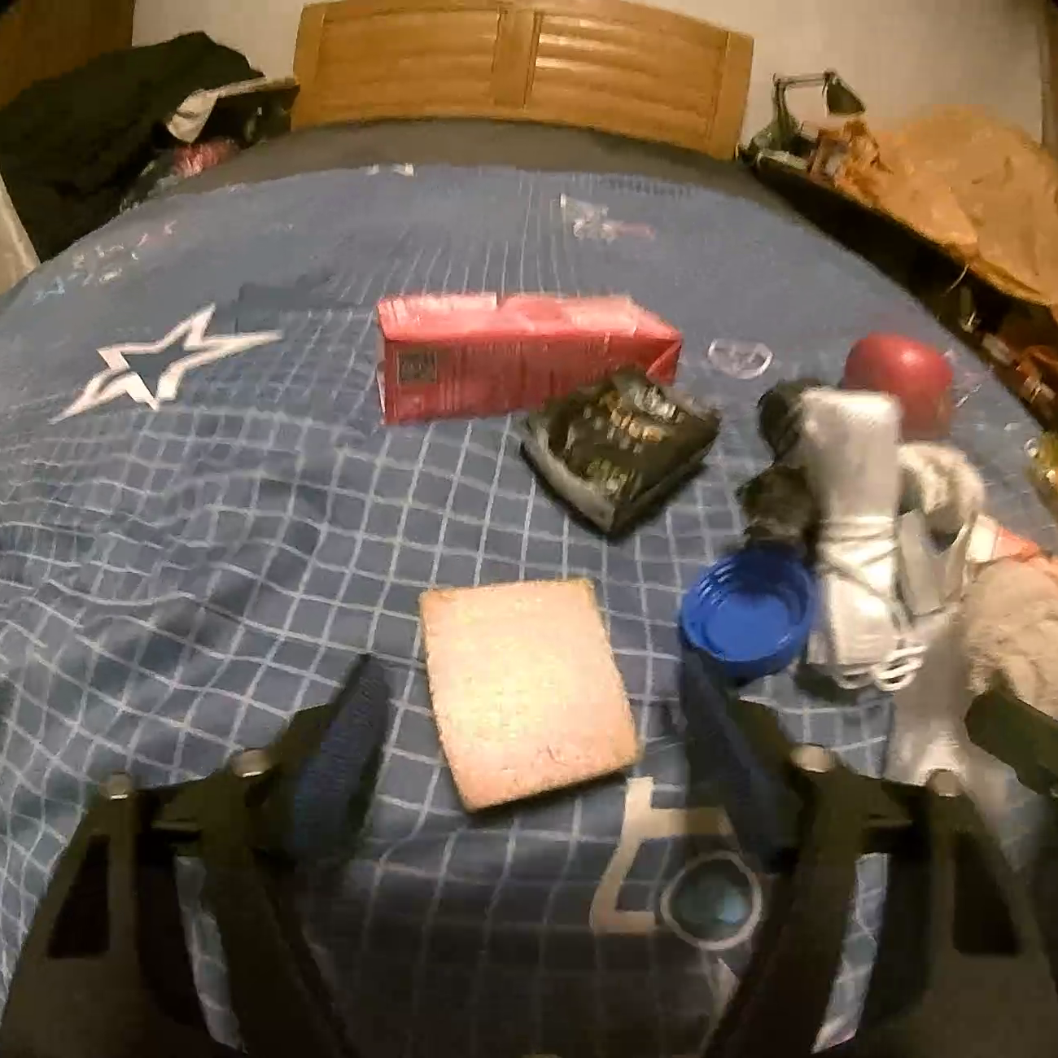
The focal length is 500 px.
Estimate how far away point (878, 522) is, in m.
0.11
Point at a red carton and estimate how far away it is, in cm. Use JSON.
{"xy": [522, 358], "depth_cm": 17.6}
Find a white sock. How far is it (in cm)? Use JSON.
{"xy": [855, 504], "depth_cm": 11.1}
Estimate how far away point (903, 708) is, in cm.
12.0
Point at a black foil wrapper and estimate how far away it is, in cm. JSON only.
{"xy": [623, 452], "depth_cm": 15.7}
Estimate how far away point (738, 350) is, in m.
0.27
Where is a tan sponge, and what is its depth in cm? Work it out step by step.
Pixel: (526, 684)
Opposite edges: (431, 706), (614, 658)
Size in pixels = sqrt((614 - 431)^2 + (706 - 658)^2) = 189 px
Real size: about 3.8 cm
Distance from the camera = focal length * real size / size in pixels = 500 * 3.8 / 189 = 10.1 cm
